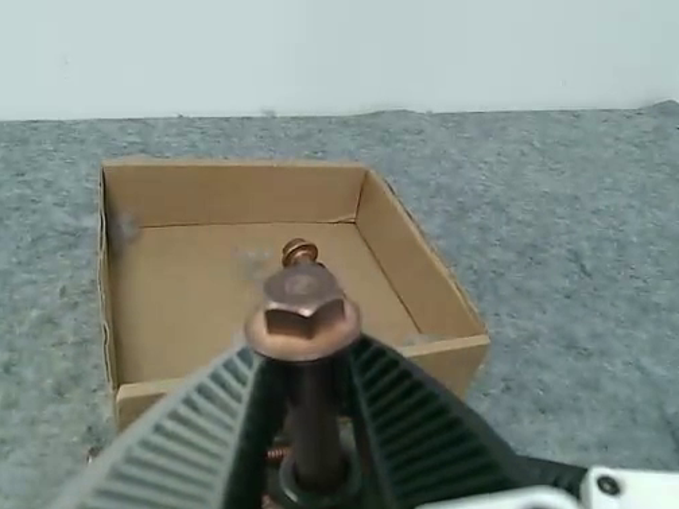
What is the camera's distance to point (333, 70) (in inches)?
22.63

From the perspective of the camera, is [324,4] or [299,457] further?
[324,4]

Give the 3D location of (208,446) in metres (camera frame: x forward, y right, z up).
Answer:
(0.089, -0.019, -0.027)

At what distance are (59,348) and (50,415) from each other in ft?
0.137

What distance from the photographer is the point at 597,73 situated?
27.10 inches

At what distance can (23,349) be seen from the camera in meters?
0.321

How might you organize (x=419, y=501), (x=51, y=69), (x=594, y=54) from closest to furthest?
(x=419, y=501) → (x=51, y=69) → (x=594, y=54)

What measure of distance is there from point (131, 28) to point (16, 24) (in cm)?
8.1

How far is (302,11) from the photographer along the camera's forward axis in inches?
20.80

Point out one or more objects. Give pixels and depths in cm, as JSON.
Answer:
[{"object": "copper bolt", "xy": [307, 318], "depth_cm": 11.0}]

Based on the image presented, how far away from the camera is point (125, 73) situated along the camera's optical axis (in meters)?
0.514

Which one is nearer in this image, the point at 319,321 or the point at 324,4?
the point at 319,321

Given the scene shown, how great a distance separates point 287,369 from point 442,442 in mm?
36

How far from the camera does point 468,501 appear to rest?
0.075 m

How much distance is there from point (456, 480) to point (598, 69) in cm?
70.7

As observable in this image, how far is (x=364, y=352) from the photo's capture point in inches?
4.52

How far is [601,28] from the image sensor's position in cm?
65.0

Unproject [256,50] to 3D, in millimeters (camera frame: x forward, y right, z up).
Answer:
(538, -73, 181)
